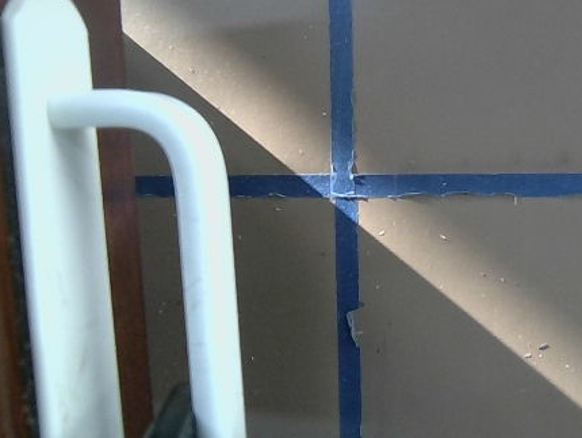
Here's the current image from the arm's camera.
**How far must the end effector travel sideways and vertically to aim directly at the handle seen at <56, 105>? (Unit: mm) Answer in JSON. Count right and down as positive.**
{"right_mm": -70, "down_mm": -73}

